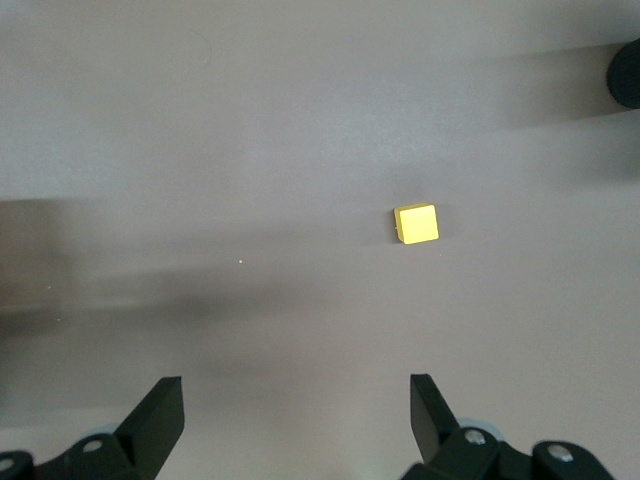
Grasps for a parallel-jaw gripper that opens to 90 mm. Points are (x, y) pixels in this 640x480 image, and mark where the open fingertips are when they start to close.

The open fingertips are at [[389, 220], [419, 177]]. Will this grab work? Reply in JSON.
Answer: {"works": false, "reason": "slips"}

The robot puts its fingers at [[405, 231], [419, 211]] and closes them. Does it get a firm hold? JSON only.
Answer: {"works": false, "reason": "too_narrow"}

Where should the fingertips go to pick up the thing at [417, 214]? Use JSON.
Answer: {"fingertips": [[385, 230], [442, 213]]}

